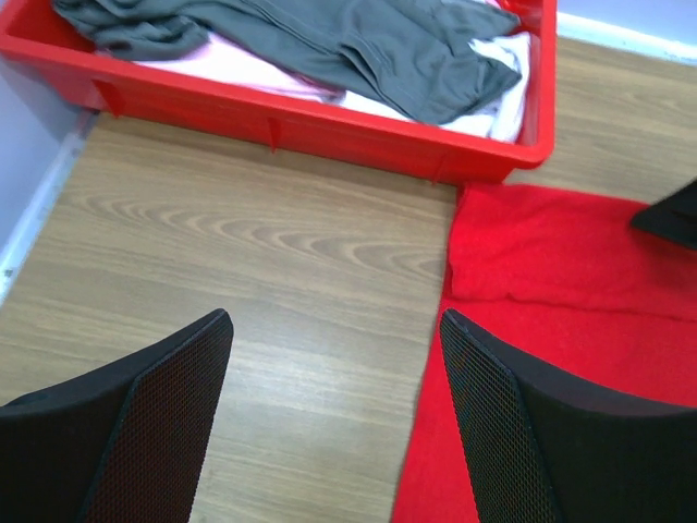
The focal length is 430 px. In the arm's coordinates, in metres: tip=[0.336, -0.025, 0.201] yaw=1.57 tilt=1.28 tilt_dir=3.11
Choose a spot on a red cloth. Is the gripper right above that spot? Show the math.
Red cloth: pixel (550, 269)
Where the gripper would land: (322, 388)
Gap right in the picture ≈ 0.191 m
Gap up in the picture ≈ 0.097 m
Picture right, in the arm's axes = (cos(yaw), sin(yaw)) = (cos(1.57), sin(1.57)) = (0.001, 1.000)
Picture up, in the arm's axes = (-sin(yaw), cos(yaw)) = (-1.000, 0.001)
Move = gap right × picture right + gap up × picture up = 0.191 × (0.001, 1.000) + 0.097 × (-1.000, 0.001) = (-0.097, 0.191) m
Target = tip + move = (0.336, -0.025) + (-0.097, 0.191) = (0.239, 0.166) m
Length of the move = √((-0.097)² + 0.191²) = 0.214 m
Lined up (within 0.02 m)? 0.214 ≥ 0.02, so no
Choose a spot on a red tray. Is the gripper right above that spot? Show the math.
Red tray: pixel (37, 38)
Where the gripper would land: (322, 388)
Gap right in the picture ≈ -0.245 m
Gap up in the picture ≈ 0.274 m
Picture right, in the arm's axes = (cos(yaw), sin(yaw)) = (cos(1.57), sin(1.57)) = (0.001, 1.000)
Picture up, in the arm's axes = (-sin(yaw), cos(yaw)) = (-1.000, 0.001)
Move = gap right × picture right + gap up × picture up = -0.245 × (0.001, 1.000) + 0.274 × (-1.000, 0.001) = (-0.274, -0.245) m
Target = tip + move = (0.336, -0.025) + (-0.274, -0.245) = (0.062, -0.270) m
Length of the move = √((-0.274)² + (-0.245)²) = 0.368 m
Lined up (within 0.02 m)? 0.368 ≥ 0.02, so no
